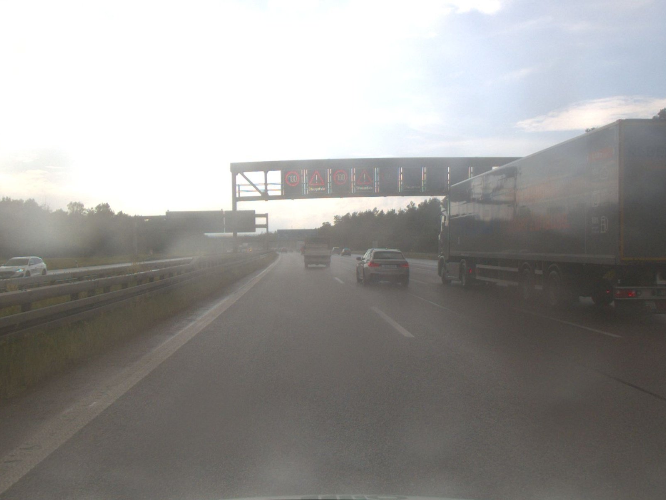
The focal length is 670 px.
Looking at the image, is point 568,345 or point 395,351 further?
point 568,345

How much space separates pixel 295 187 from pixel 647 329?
4180cm

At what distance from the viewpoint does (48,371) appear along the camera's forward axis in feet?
25.0

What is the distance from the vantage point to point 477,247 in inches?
964

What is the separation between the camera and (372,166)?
53483 millimetres

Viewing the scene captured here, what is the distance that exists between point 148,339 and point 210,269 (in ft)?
48.0

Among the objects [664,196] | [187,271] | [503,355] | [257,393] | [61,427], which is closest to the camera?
[61,427]

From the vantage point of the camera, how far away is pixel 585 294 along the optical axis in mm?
15649

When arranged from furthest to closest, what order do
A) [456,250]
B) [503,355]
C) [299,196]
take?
[299,196] → [456,250] → [503,355]

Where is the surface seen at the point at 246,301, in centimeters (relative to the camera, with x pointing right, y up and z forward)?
(-240, -137, 1862)

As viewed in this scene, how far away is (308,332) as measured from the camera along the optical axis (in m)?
12.2

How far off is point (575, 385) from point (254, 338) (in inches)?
214

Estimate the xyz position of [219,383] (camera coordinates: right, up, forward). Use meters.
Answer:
(-1.26, -1.41, 7.43)

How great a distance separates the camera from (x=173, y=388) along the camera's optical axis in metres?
7.21

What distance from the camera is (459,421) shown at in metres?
6.02

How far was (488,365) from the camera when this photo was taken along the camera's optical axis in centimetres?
879

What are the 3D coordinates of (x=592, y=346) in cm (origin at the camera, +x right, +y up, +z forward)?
(402, -143, 1050)

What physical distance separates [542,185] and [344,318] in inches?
274

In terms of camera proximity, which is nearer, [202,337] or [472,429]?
[472,429]

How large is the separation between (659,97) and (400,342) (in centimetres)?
674

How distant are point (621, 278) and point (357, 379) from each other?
8380mm

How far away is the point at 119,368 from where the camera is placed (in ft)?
27.2

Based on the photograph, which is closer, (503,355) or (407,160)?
(503,355)
